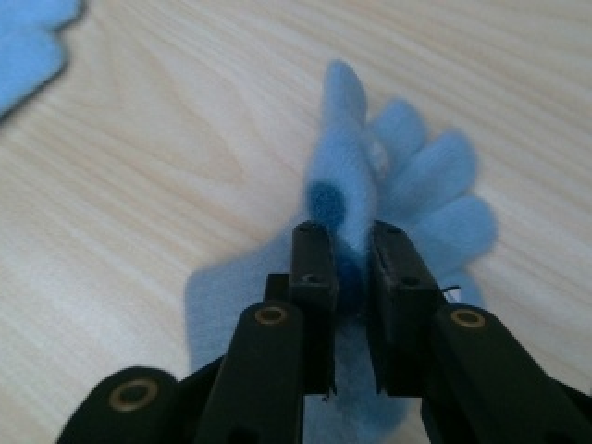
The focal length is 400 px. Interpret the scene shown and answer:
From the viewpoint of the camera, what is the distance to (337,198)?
10.9 centimetres

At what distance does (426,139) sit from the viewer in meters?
0.129

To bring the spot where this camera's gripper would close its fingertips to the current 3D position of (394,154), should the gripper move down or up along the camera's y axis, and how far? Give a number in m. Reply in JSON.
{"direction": "up", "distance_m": 0.027}

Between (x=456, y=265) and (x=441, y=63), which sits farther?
(x=441, y=63)

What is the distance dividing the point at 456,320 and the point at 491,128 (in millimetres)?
98

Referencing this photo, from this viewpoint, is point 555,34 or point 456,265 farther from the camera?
point 555,34

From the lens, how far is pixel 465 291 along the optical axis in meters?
0.114

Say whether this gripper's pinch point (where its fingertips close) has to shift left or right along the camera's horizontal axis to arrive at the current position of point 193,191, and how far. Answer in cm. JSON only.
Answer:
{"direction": "left", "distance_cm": 4.8}

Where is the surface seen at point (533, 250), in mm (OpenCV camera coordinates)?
(78, 9, 129)

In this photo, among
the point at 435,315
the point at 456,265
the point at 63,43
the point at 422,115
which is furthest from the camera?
the point at 63,43

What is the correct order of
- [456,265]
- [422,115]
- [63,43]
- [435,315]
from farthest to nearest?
[63,43]
[422,115]
[456,265]
[435,315]

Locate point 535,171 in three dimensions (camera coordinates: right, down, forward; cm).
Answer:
(8.2, -1.7, 13.5)

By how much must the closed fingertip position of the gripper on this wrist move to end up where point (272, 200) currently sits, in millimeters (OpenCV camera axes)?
(-19, -14, 28)

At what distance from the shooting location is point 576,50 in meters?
0.144

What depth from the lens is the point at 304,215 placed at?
0.131m

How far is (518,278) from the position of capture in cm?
12.8

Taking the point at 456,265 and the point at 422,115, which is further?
the point at 422,115

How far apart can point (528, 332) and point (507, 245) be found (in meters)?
0.028

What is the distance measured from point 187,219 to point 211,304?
0.118 ft

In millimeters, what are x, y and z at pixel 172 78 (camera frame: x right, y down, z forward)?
(-47, -55, 155)

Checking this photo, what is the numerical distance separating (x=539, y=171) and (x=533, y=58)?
1.73 inches

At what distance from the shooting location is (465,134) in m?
0.140

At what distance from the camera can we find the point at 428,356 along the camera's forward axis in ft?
0.231

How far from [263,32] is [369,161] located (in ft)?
0.245

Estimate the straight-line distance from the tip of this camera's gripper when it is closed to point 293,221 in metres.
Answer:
0.028

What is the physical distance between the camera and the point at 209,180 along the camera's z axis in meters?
0.144

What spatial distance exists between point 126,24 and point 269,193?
93 millimetres
